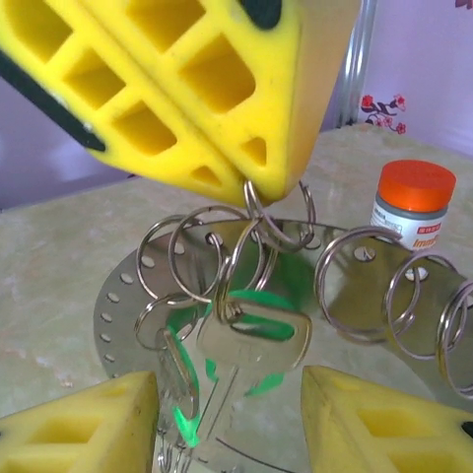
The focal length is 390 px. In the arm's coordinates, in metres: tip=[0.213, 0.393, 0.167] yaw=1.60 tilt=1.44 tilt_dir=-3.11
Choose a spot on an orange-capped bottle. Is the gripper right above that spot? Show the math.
Orange-capped bottle: at (415, 189)
Spot straight below the gripper: (229, 387)
Gap right in the image: about 0.132 m
Gap up in the image: about 0.185 m
Image right, in the arm's axes = (cos(yaw), sin(yaw)) = (cos(1.60), sin(1.60)) = (-0.029, 1.000)
Image up, in the arm's axes = (-sin(yaw), cos(yaw)) = (-1.000, -0.029)
Move = gap right * image right + gap up * image up = 0.132 * (-0.029, 1.000) + 0.185 * (-1.000, -0.029) = (-0.189, 0.127) m
New position = tip + move = (0.213, 0.393) + (-0.189, 0.127) = (0.024, 0.520) m
Length of the move = sqrt((-0.189)^2 + 0.127^2) = 0.228 m
Lined up (within 0.02 m)? 0.228 >= 0.02, so no
